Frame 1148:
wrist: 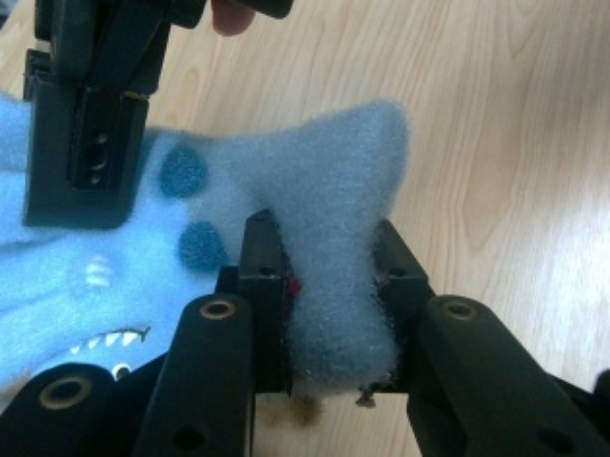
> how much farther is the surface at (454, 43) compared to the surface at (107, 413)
22.5 cm
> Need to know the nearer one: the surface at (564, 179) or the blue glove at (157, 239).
the blue glove at (157, 239)
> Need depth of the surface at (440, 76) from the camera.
27.1 cm
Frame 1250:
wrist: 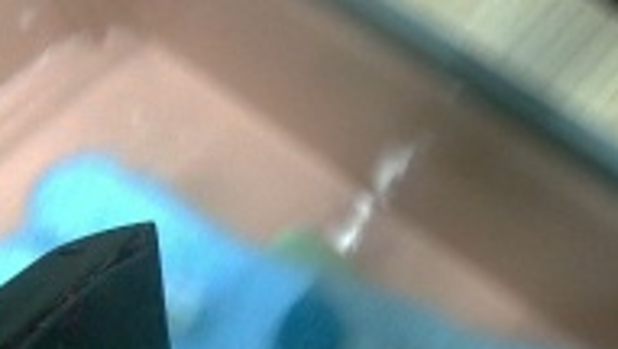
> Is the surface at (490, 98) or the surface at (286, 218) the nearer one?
the surface at (490, 98)
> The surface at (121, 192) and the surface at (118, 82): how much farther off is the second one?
11.3 cm
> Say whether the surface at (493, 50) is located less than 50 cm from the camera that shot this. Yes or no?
yes
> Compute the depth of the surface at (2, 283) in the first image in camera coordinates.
10.8 cm
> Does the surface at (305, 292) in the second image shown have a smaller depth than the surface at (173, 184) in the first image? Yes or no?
no
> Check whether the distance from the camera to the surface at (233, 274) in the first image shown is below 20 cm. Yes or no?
yes
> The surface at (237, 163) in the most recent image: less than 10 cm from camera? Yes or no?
no
